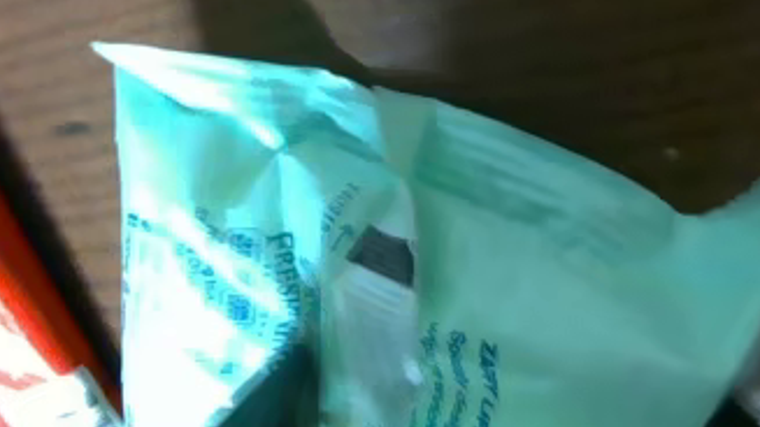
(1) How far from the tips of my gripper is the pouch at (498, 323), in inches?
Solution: around 0.8 inches
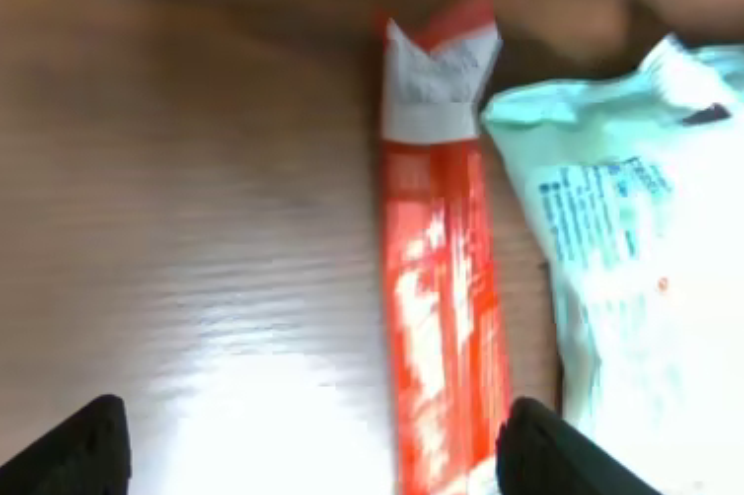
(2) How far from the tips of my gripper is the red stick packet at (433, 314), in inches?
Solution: around 2.2 inches
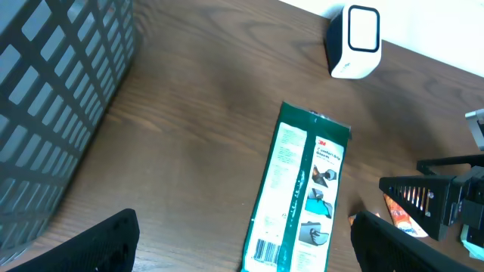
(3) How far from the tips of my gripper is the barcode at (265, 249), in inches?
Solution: around 11.9 inches
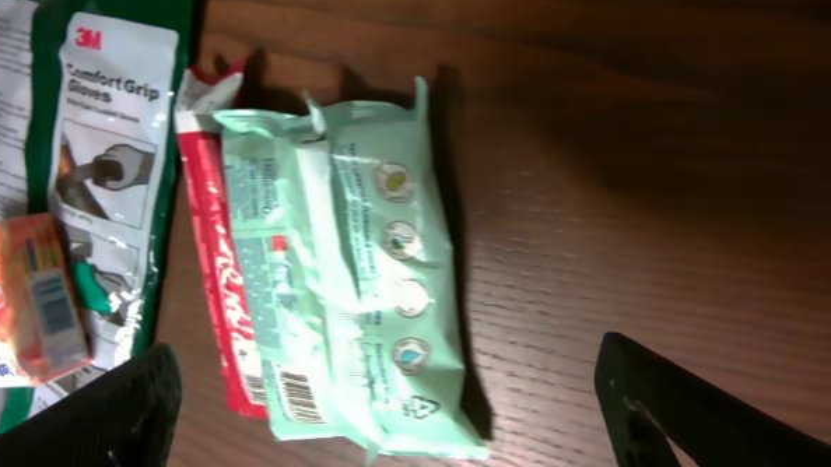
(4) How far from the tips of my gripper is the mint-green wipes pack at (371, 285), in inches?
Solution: around 2.1 inches
